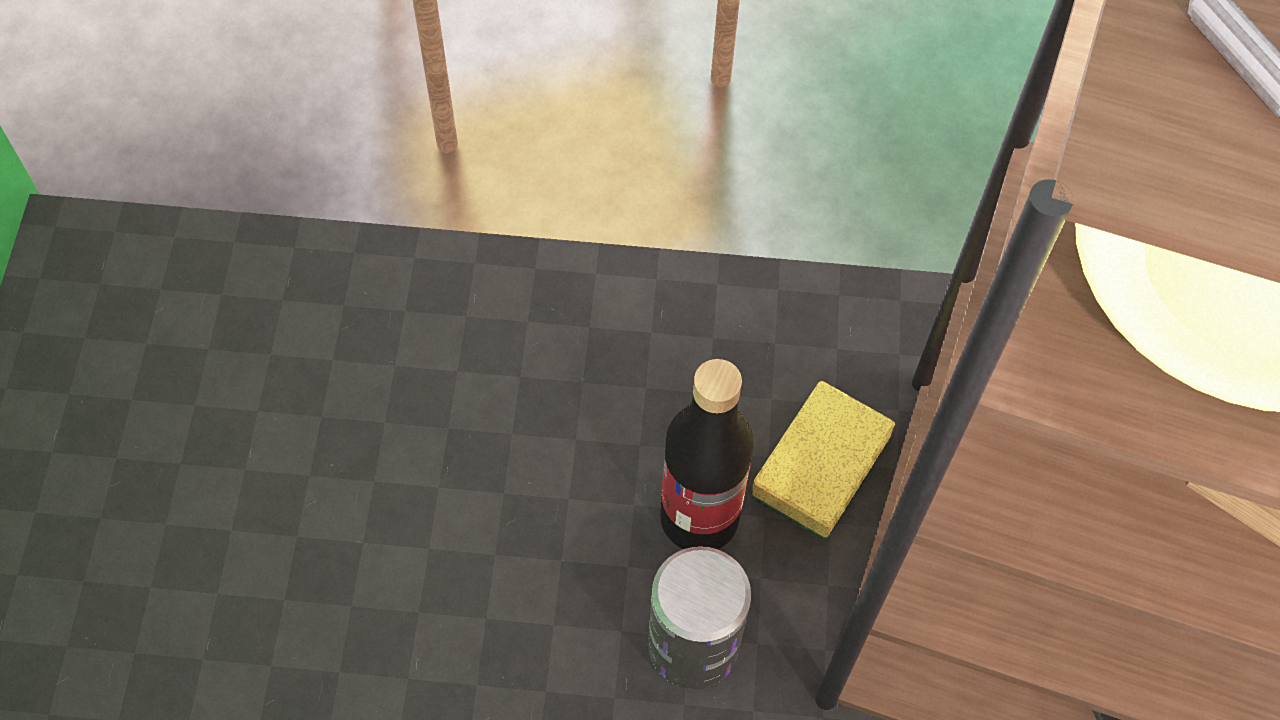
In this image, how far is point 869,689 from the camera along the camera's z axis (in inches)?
44.91

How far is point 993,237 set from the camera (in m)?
0.94

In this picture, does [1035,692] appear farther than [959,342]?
Yes

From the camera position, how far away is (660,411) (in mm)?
1250

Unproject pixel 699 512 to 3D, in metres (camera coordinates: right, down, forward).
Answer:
(0.042, 0.107, 1.125)

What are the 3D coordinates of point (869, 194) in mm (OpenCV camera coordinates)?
(299, -215, 2078)

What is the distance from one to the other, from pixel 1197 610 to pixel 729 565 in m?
0.33

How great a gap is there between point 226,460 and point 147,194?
3.080 feet

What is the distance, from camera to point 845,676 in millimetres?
1070

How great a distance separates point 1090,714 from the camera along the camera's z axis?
3.724 feet

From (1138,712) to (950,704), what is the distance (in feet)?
0.61

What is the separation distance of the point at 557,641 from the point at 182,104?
4.047ft

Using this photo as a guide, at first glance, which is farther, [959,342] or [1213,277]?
[959,342]

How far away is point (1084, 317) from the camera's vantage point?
725 millimetres

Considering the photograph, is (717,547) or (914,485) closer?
(914,485)

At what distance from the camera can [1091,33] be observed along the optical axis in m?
0.80

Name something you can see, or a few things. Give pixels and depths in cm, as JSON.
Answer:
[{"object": "sponge", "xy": [822, 460], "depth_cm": 120.0}]

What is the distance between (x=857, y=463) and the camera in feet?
3.94
